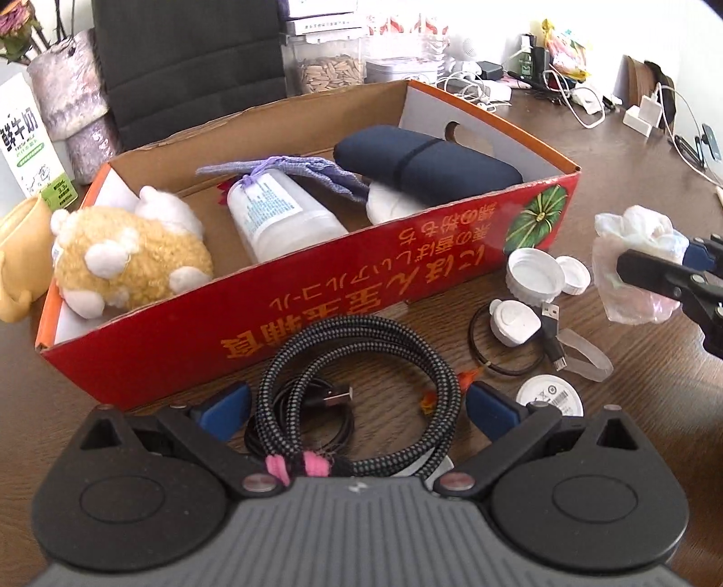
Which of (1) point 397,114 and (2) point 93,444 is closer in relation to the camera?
(2) point 93,444

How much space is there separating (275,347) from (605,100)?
0.969 m

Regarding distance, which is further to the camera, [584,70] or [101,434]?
[584,70]

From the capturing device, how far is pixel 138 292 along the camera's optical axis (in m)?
0.152

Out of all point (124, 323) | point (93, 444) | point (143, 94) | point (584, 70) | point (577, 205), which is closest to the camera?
point (93, 444)

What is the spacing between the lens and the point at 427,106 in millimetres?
300

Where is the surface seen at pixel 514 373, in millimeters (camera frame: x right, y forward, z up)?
(82, 163, -38)

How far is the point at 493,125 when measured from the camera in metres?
0.236

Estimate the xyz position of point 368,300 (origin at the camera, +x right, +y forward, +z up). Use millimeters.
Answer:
(5, 178, 0)

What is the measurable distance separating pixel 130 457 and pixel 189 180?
310 millimetres

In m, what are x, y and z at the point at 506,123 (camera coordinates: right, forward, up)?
(0.116, 0.223, 0.141)

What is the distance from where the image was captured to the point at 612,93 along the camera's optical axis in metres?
0.710

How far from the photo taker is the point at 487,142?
0.250 meters

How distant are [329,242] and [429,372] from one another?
7.6cm

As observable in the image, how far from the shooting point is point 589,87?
1.577 feet

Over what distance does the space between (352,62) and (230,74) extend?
17.8 cm

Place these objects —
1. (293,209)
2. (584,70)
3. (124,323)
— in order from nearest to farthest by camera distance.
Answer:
(124,323), (293,209), (584,70)

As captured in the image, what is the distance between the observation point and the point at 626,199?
0.291 m

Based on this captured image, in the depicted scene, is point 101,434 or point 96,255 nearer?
point 101,434

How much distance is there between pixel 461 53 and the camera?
1.628ft

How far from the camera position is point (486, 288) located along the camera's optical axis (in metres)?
0.209

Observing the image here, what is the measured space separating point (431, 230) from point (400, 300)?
0.050 m

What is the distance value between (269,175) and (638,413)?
0.265 meters
